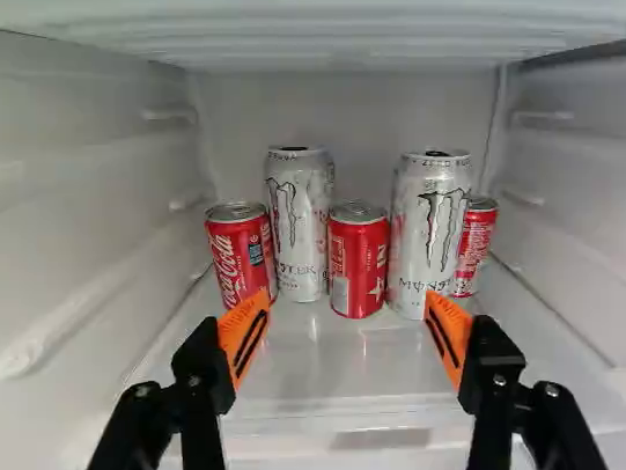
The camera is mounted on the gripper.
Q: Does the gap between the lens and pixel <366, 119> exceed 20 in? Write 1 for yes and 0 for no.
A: 0
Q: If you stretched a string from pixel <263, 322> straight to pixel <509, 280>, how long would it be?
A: I'd say 12.1 in.
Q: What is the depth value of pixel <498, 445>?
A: The camera is 3.2 in from pixel <498, 445>.
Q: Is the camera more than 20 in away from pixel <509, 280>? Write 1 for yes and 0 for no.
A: 0
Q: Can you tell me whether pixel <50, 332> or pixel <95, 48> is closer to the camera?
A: That's pixel <50, 332>.
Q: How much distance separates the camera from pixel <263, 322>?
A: I'd estimate 7.0 in.
